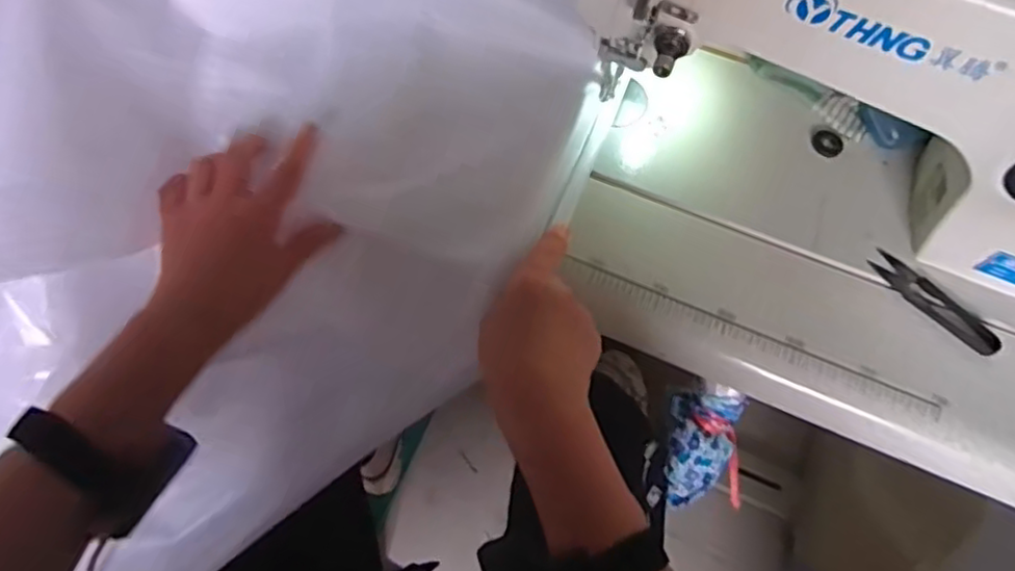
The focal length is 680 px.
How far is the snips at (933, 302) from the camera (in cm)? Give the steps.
Edges: (868, 260), (997, 353)
Physical size ≈ 12.1 cm
Size in the image = √((997 − 868)² + (353 − 260)²) = 159 px
Distance = focal length × physical size ÷ size in the image = 680 × 12.1 ÷ 159 = 51.7 cm
